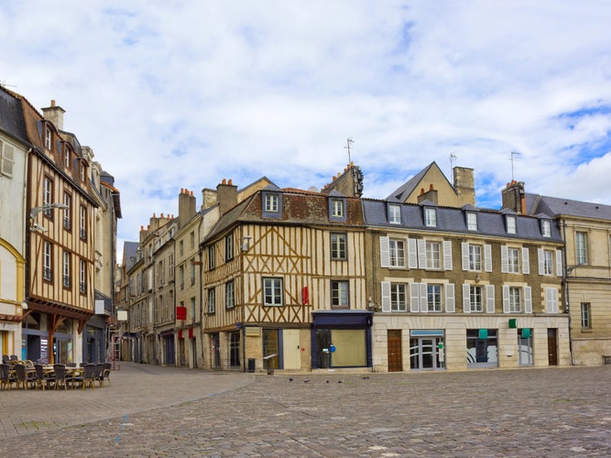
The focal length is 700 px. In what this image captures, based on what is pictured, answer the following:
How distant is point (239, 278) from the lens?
1079 inches

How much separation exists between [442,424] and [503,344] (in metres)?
23.4

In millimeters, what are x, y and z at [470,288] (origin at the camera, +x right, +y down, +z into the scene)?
(7325, 2626, 31008)

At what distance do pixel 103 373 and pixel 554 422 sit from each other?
1199 cm

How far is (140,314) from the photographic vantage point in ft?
164

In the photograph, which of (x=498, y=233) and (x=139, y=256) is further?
(x=139, y=256)

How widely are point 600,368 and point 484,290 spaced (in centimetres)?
569

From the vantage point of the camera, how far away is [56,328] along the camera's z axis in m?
23.7

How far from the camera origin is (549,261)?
110 feet

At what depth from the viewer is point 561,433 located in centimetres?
820

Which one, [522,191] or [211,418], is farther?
[522,191]

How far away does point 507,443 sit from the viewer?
24.7ft

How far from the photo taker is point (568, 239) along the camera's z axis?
34.1 m

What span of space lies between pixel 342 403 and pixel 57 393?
6759mm

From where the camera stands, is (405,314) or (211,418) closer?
(211,418)

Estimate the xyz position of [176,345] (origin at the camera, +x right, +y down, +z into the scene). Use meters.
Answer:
(-7.13, 6.45, 38.46)

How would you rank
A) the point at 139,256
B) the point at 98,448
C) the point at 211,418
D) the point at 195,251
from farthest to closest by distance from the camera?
1. the point at 139,256
2. the point at 195,251
3. the point at 211,418
4. the point at 98,448

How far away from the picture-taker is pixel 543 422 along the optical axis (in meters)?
9.24

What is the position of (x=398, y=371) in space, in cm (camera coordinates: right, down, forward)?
(388, 591, 2896)

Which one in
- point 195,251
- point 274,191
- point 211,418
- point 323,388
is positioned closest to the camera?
point 211,418

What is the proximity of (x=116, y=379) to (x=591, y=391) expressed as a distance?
14011mm

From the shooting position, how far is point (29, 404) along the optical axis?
41.7 feet

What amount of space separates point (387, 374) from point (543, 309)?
10482 mm
